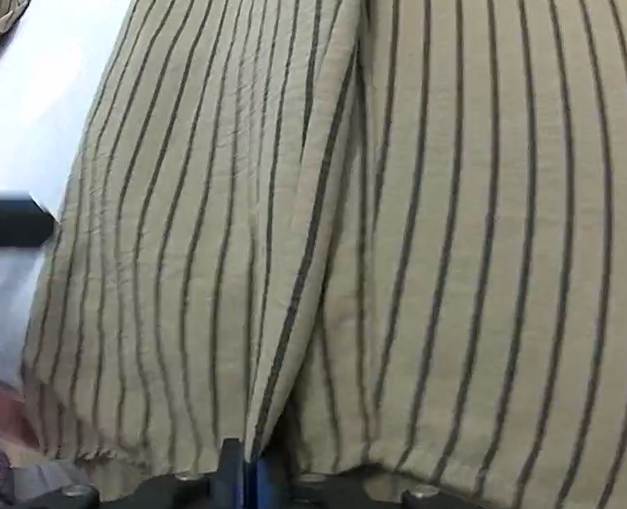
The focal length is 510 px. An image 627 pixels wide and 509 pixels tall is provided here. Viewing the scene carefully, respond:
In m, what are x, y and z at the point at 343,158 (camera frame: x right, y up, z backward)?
(0.010, 0.030, -0.159)

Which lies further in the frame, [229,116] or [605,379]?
[229,116]

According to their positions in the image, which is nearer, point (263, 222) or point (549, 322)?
point (549, 322)

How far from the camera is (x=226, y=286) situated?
0.167m

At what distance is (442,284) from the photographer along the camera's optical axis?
0.137 metres

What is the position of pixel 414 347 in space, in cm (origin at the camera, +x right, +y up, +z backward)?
(2.7, -2.4, -13.6)

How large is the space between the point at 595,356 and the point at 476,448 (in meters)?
0.038

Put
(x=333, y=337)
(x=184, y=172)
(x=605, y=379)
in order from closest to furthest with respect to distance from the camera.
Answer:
(x=605, y=379)
(x=333, y=337)
(x=184, y=172)

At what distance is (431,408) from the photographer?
12.8 centimetres

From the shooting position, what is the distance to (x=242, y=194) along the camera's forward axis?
17.9 centimetres

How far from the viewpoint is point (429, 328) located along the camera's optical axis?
13.5cm

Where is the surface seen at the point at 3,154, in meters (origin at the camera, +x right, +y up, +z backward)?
(-0.234, 0.085, -0.342)

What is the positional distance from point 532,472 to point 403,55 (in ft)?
0.436

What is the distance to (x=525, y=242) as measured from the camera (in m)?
0.129

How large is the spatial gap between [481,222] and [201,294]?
0.304 feet

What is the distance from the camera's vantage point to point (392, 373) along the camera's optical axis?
13.6cm

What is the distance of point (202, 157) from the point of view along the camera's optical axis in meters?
0.195

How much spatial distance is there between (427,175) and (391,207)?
0.047ft

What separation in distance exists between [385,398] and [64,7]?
0.453 metres

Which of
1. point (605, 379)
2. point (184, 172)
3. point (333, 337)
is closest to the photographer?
point (605, 379)

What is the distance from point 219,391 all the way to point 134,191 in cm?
9.6

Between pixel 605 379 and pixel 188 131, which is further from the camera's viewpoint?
pixel 188 131

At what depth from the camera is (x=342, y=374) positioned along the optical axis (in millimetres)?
141
